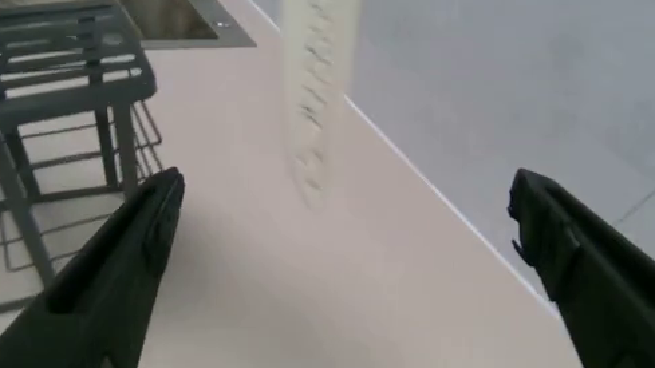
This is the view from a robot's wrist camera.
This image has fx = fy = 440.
In this photo, does point column 210, row 26 lie less than 200 cm from the point the shot was taken from? (Y/N)
Y
Tell me the distance between the camera and point column 630, row 161. Round it.
43 cm
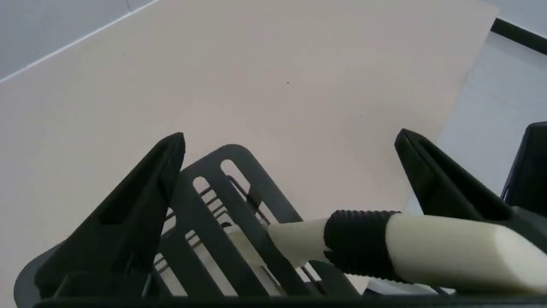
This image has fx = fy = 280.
In this photo, does point column 305, row 183 lie less than 17 cm from the point the shot was taken from? (Y/N)
N
Tell me the distance between the camera and point column 452, row 38. Round it.
66 cm
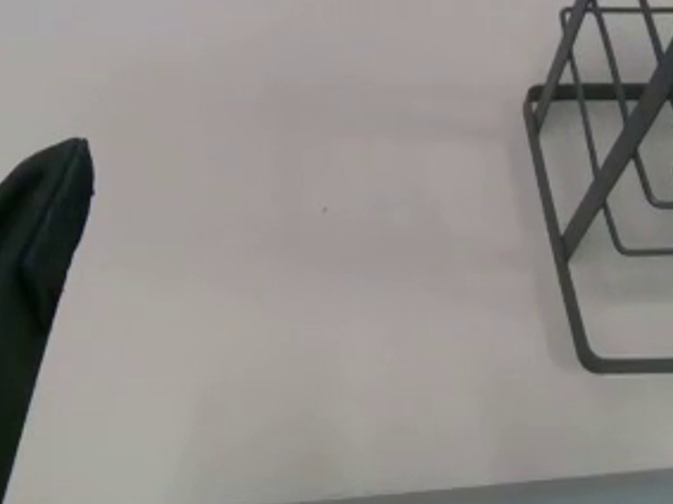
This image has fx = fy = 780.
In this photo, does point column 84, row 65 lie less than 70 cm from the point the shot was taken from? (Y/N)
Y
Tell me the distance between the camera and point column 545, row 467. Round it.
31 cm
